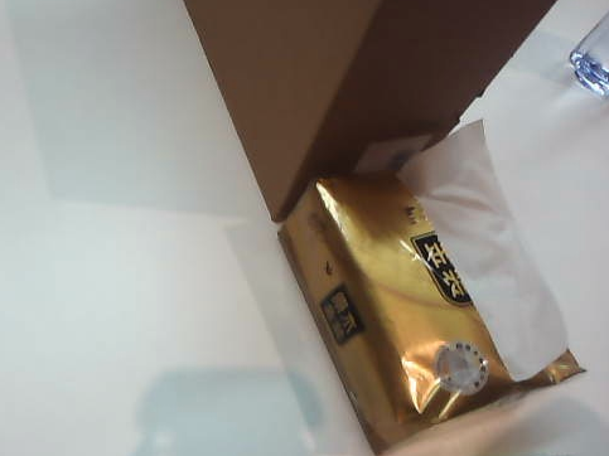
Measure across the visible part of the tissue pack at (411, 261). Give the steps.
True span ≈ 12.5 cm
Edge pixels: (374, 175), (476, 409)
Span in the image = sqrt((476 - 374)^2 + (409 - 175)^2) = 255 px
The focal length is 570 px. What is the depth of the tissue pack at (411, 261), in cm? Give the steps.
Distance from the camera = focal length * true span / span in the image = 570 * 12.5 / 255 = 27.9 cm
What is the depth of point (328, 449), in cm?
29.0
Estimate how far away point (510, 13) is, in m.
0.240
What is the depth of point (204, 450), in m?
0.276
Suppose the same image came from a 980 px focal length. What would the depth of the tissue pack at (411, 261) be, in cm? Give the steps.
Distance from the camera = focal length * true span / span in the image = 980 * 12.5 / 255 = 48.0 cm
